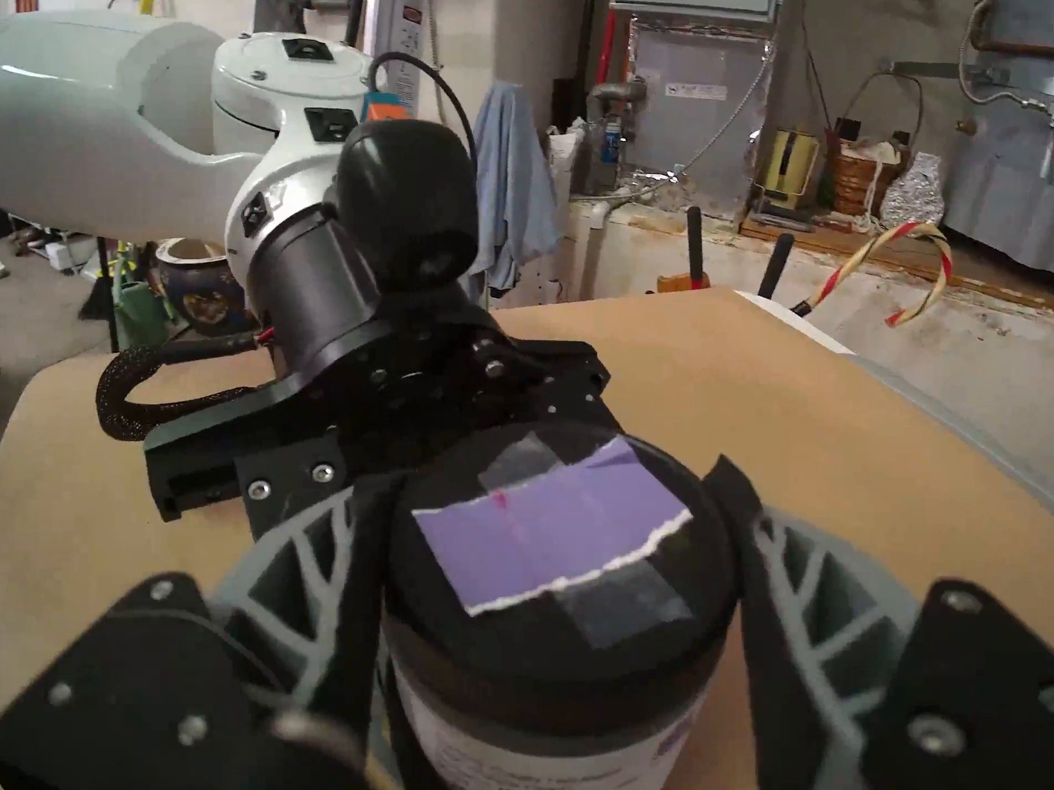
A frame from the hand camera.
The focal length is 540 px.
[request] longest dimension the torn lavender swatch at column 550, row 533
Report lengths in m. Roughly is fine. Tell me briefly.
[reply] It's about 0.05 m long.
